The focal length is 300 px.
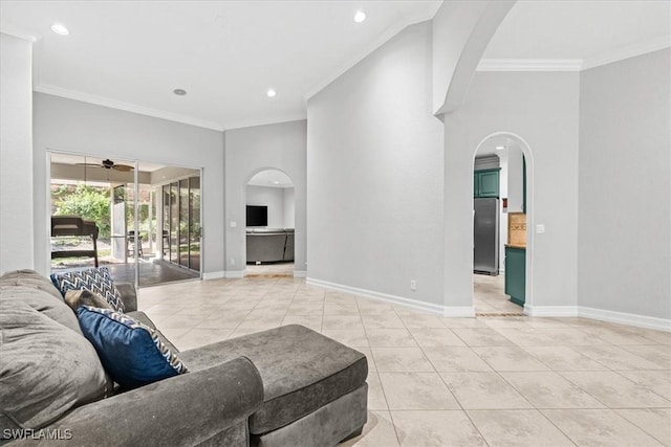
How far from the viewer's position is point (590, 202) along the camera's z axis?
367cm

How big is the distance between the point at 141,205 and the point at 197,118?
81.5 inches

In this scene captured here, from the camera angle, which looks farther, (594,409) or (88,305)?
(594,409)

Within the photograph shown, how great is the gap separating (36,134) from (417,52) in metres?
5.67

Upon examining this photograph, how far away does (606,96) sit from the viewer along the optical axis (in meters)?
3.60

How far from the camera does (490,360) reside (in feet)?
8.35

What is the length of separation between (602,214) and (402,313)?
8.89ft

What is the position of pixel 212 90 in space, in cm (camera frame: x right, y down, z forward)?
(-211, -228, 510)

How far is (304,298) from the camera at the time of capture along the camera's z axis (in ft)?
15.0

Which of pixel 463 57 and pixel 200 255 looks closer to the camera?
pixel 463 57

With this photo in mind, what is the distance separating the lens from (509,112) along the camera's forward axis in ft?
12.3

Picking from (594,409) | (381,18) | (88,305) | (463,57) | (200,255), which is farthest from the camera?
(200,255)

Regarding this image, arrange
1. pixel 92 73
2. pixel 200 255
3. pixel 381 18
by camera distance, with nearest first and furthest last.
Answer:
pixel 381 18, pixel 92 73, pixel 200 255

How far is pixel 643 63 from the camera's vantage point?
342 cm

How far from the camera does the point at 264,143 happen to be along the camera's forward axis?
254 inches

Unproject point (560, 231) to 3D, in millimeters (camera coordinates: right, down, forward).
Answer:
(2840, 106, 3762)

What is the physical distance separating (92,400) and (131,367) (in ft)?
0.43

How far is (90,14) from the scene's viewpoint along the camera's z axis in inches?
128

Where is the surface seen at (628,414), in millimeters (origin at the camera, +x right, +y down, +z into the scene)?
(1821, 1186, 1852)

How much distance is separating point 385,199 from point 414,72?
165 cm

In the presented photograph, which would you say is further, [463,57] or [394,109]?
[394,109]

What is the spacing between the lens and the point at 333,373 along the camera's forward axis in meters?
1.50

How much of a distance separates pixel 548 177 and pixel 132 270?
6.86 m
